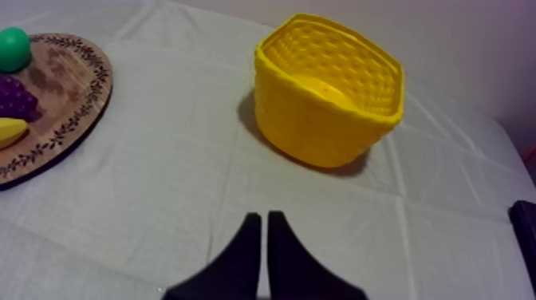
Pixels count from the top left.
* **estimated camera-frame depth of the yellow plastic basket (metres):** 0.482
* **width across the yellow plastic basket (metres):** 0.164
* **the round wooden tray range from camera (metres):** 0.344
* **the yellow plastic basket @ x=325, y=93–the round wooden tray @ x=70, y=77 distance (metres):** 0.382
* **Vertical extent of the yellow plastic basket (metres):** 0.104
